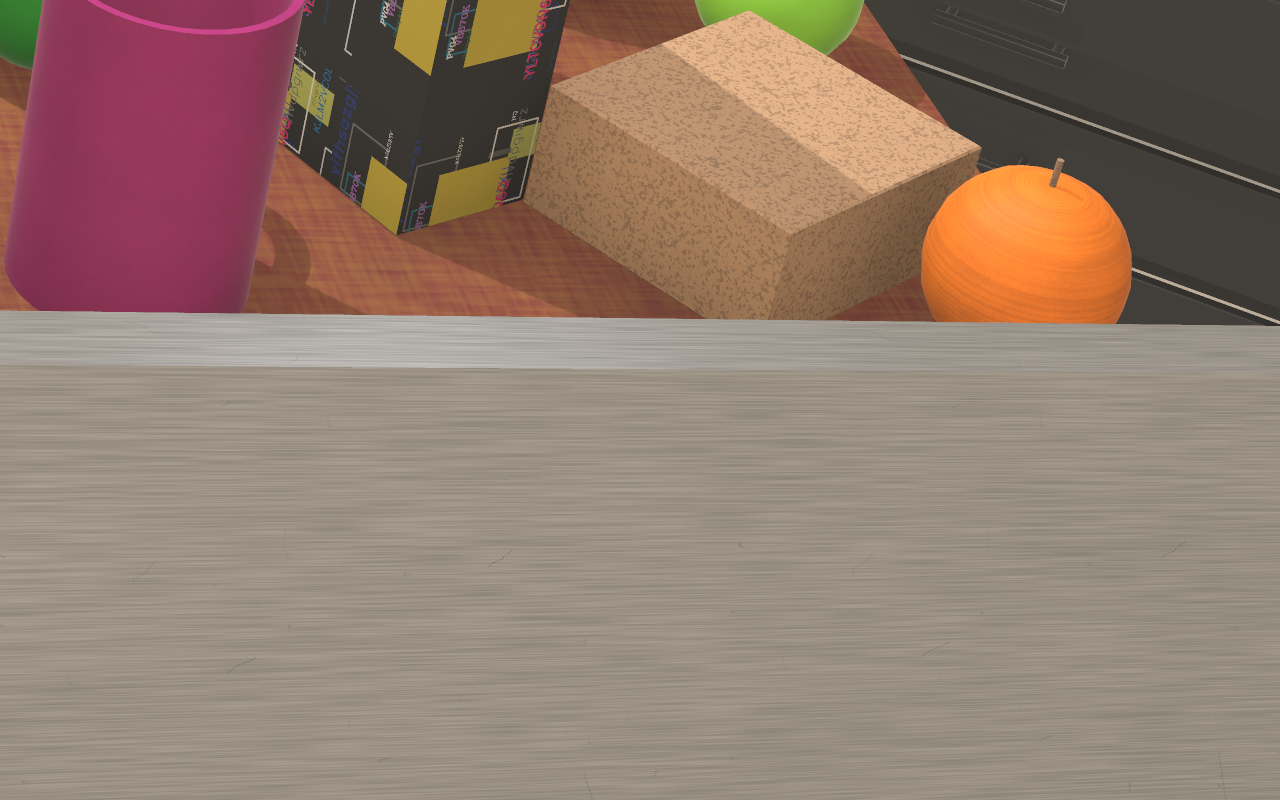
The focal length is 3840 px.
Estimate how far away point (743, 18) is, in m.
1.39
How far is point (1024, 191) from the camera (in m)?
1.29
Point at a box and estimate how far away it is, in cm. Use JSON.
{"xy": [746, 173], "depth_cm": 129.4}
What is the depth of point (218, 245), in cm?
121.1
